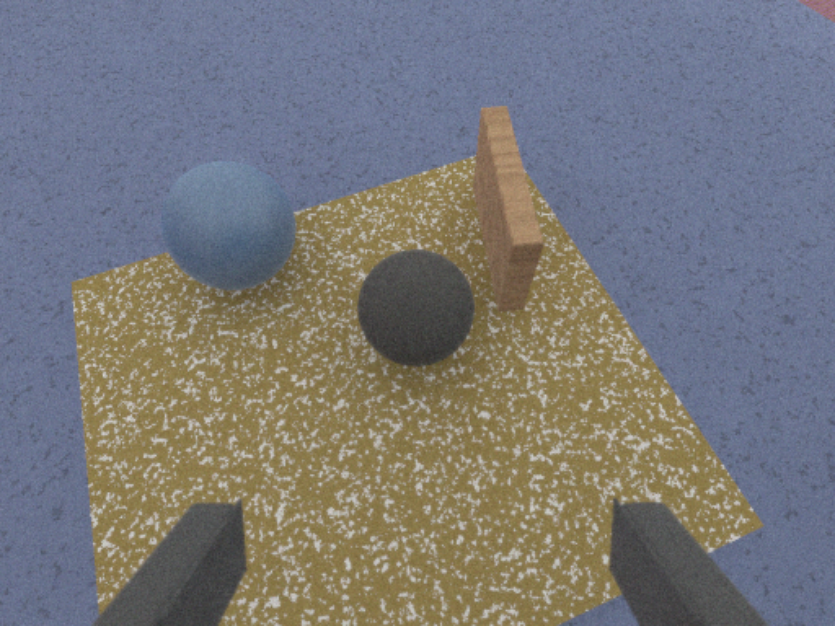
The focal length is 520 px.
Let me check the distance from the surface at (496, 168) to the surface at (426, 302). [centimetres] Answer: ~7.9 cm
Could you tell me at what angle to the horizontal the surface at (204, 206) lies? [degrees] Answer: ~22°
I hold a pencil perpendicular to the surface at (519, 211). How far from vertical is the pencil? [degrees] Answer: ~0°
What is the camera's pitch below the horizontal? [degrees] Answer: ~61°
